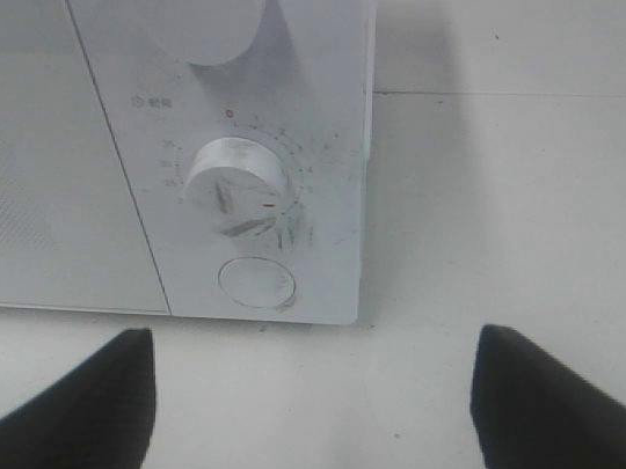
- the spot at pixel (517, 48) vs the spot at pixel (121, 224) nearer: the spot at pixel (121, 224)
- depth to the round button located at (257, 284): 10.5 inches
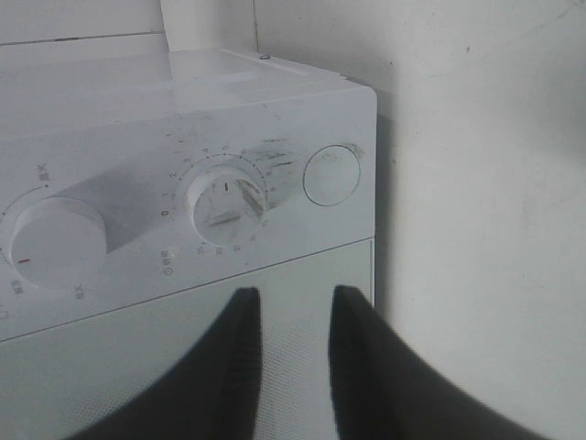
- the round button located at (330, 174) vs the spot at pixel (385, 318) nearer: the round button located at (330, 174)
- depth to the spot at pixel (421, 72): 9.4 inches
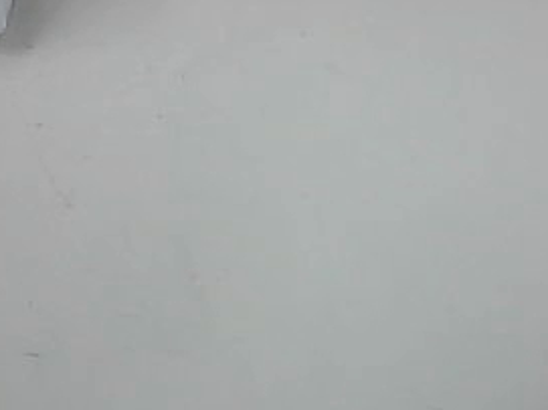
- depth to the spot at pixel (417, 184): 19.1 inches
